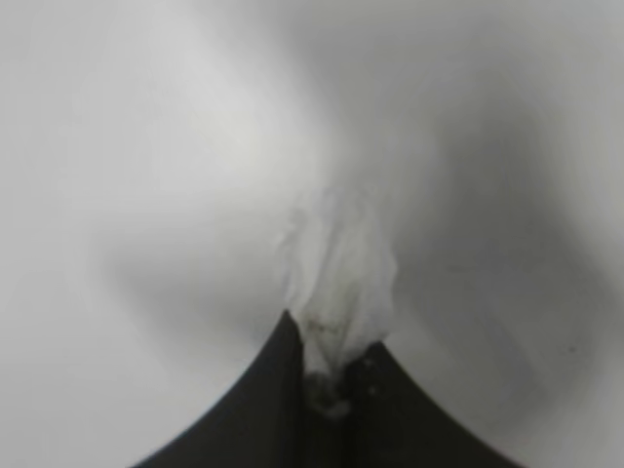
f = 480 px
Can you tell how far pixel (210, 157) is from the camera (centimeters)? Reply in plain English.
Pixel (210, 157) lies at roughly 12.8 cm from the camera.
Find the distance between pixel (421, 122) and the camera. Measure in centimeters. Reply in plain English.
Measured from the camera, pixel (421, 122) is 12.2 cm away.
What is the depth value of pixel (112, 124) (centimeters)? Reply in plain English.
The camera depth at pixel (112, 124) is 12.5 cm.
